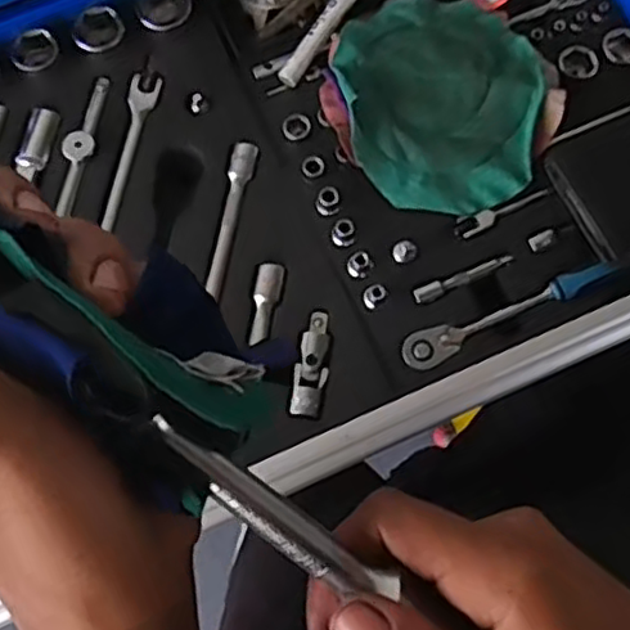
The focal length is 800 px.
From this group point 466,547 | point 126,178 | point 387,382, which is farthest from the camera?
point 126,178

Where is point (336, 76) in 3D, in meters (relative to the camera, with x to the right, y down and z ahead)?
(0.014, -0.166, 0.560)

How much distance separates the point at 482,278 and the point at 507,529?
31.2 centimetres

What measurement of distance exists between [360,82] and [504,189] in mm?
125

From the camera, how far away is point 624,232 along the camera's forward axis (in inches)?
21.18

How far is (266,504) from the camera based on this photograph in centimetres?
24.6

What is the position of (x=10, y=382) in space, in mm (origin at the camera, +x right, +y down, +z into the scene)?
(-79, 17, 207)

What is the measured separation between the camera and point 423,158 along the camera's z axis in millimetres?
560

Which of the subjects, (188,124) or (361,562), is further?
(188,124)

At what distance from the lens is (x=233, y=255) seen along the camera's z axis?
0.56 m

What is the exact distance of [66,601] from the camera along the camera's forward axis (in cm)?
21.6

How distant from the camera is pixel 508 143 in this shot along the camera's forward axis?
571mm

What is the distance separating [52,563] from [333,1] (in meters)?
0.50

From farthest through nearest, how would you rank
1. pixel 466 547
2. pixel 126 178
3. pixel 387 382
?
pixel 126 178, pixel 387 382, pixel 466 547

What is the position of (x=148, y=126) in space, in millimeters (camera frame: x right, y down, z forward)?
(-124, -140, 596)

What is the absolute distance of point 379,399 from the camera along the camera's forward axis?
1.720ft

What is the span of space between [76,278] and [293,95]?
16.79 inches

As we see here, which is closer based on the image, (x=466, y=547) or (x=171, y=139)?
(x=466, y=547)

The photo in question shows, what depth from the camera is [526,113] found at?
0.57m

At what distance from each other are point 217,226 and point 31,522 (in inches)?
15.09

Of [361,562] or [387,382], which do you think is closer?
[361,562]

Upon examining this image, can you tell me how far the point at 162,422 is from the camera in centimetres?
23.4

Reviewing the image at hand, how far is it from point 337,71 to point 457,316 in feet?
0.62
